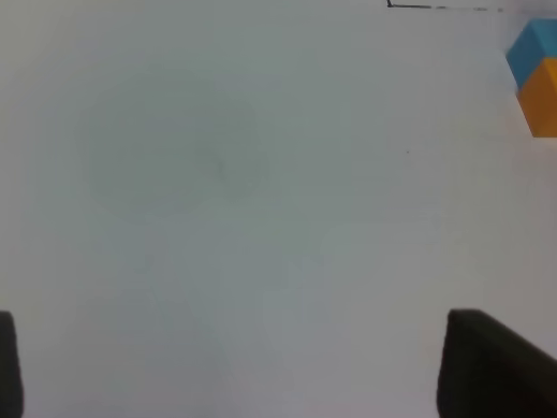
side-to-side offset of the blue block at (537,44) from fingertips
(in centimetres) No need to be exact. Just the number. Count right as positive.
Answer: 23
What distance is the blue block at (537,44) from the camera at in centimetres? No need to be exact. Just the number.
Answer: 47
